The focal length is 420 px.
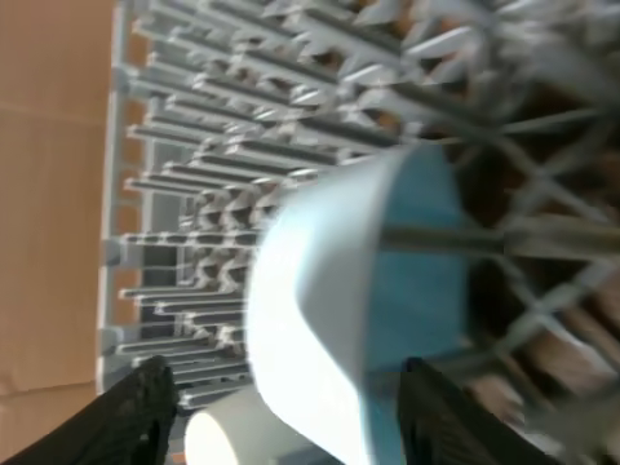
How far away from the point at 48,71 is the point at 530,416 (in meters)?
0.667

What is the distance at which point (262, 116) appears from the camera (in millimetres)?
356

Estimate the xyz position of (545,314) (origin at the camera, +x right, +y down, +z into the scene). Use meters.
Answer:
(0.093, 0.033, 0.173)

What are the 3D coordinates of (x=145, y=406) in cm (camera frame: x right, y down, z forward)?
(-3.3, 3.5, 8.2)

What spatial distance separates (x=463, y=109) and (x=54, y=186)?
57.2 cm

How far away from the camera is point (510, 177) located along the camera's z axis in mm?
194

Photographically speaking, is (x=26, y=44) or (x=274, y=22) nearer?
(x=274, y=22)

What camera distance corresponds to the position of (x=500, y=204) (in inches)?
7.82

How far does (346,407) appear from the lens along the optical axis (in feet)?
0.413

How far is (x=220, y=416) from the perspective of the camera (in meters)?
0.211

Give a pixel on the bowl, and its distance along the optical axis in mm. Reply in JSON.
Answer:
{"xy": [354, 297], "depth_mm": 127}

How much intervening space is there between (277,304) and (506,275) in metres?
0.110

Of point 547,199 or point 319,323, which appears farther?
point 547,199

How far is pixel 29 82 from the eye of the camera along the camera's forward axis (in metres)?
0.544

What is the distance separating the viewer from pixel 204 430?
0.694 feet

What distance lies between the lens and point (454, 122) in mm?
190

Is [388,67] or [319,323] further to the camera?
[388,67]

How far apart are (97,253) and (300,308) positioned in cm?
56.4
